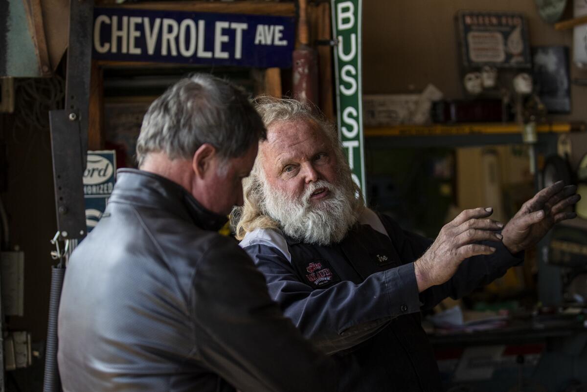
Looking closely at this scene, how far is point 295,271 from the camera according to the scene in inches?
90.5

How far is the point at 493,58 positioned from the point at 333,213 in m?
3.52

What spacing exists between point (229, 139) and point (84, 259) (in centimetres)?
41

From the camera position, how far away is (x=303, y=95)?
400 cm

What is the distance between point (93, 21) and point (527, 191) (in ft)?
15.5

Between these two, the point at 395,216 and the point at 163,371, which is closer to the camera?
the point at 163,371

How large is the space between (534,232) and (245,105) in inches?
53.9

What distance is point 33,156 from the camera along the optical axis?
4.63m

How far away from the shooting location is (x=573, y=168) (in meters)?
5.54

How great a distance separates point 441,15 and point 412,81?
23.4 inches

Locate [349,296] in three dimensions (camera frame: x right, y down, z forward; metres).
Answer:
(0.17, 0.30, 2.06)

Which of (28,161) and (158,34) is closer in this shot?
(158,34)

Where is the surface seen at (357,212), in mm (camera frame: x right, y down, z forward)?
(252, 64, 2660)

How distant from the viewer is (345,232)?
98.3 inches

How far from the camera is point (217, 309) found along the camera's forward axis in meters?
1.31

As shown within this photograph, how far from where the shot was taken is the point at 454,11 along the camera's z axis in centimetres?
543

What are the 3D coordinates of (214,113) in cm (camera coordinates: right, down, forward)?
(-17, -18, 144)

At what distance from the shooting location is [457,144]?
5305 mm

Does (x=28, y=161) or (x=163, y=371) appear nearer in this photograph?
(x=163, y=371)

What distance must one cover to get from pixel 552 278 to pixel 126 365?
496 centimetres

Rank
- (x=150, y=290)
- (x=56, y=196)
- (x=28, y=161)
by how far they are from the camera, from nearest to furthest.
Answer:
(x=150, y=290), (x=56, y=196), (x=28, y=161)

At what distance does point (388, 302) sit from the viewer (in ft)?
6.69

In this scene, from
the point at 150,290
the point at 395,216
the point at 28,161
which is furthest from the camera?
the point at 395,216
